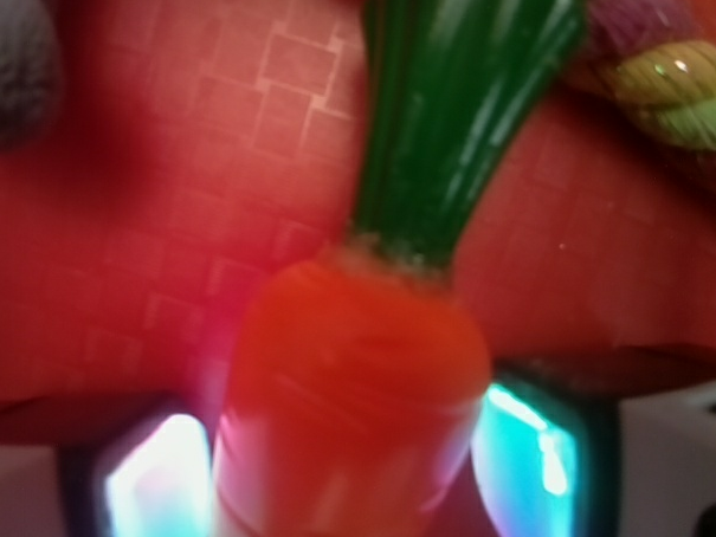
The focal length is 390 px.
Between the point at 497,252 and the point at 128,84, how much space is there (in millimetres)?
63

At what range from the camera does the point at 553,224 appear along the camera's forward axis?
0.205ft

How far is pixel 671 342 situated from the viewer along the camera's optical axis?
0.067m

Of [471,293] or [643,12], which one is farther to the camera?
[471,293]

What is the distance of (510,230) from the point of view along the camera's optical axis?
0.205ft

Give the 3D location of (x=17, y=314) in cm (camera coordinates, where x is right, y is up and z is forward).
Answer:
(-5.6, -0.7, 5.8)

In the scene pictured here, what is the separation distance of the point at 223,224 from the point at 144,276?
15 millimetres

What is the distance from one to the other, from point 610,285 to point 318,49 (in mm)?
59

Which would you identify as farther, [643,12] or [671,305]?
[671,305]

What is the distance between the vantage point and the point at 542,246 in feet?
0.207

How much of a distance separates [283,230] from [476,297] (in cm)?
3.2

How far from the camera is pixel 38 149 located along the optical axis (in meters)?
0.055

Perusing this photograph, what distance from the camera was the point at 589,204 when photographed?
2.45 inches

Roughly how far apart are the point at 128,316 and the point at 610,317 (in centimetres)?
7.9

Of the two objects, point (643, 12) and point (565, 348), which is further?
point (565, 348)

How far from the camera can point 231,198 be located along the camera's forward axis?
5.8cm

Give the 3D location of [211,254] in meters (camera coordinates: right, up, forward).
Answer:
(-0.023, 0.002, 0.059)

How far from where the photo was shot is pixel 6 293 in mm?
57

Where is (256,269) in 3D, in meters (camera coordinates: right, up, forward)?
(-0.016, 0.000, 0.059)

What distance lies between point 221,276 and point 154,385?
22 millimetres

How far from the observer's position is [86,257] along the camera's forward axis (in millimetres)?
58
